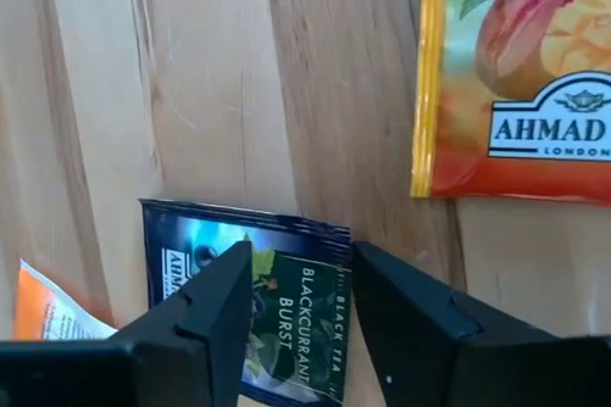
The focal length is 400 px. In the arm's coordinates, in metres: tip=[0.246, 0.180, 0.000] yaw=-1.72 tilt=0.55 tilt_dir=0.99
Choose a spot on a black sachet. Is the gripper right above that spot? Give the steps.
Black sachet: at (261, 297)
Where the gripper would land: (315, 252)
Error right in the picture ≈ -0.017 m
Error up in the picture ≈ -0.018 m
Picture right, in the arm's axes = (cos(yaw), sin(yaw)) = (cos(-1.72), sin(-1.72)) = (-0.149, -0.989)
Picture up, in the arm's axes = (-sin(yaw), cos(yaw)) = (0.989, -0.149)
Move = error right × picture right + error up × picture up = -0.017 × (-0.149, -0.989) + (-0.018) × (0.989, -0.149) = (-0.015, 0.019) m
New position = tip + move = (0.246, 0.180) + (-0.015, 0.019) = (0.231, 0.199) m
Distance to move = √((-0.015)² + 0.019²) = 0.024 m
Lined up (within 0.02 m)? 0.024 ≥ 0.02, so no
